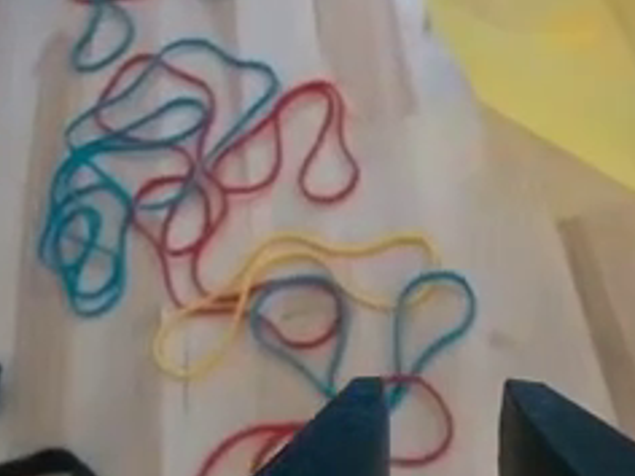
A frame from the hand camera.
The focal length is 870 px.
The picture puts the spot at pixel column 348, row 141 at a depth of 418 millimeters.
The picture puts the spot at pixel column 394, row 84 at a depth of 428 millimeters.
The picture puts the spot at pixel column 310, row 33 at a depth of 467 millimeters.
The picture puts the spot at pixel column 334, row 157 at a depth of 415 millimeters.
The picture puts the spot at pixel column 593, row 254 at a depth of 343 millimeters.
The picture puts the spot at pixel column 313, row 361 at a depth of 359 millimeters.
